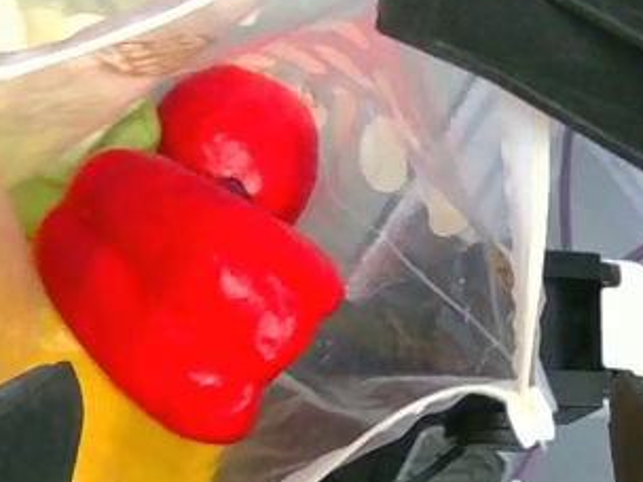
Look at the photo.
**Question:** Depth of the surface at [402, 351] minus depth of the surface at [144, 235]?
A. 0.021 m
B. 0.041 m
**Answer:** B.

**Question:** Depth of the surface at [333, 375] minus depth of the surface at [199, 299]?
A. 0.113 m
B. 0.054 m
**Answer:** B.

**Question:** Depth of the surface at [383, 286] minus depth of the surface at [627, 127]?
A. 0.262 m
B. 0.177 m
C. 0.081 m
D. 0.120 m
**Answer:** D.

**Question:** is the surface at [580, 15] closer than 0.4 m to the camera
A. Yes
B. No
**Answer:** A.

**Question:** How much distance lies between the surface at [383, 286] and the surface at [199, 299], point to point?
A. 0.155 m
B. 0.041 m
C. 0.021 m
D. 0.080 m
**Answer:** D.

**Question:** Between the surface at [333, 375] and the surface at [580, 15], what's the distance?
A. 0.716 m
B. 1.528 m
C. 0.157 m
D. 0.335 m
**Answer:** C.

